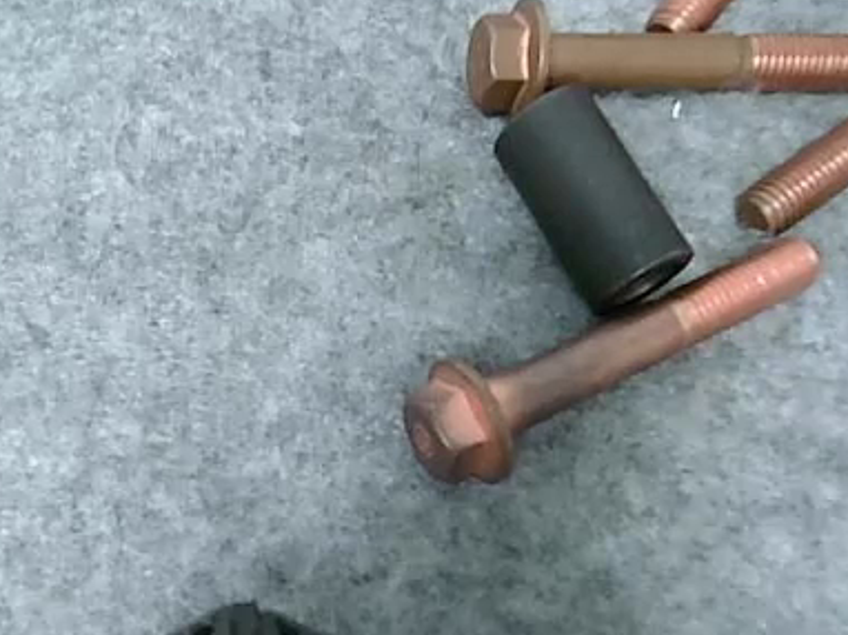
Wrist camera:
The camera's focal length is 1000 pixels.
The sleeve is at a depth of six inches.
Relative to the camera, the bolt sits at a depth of six inches.
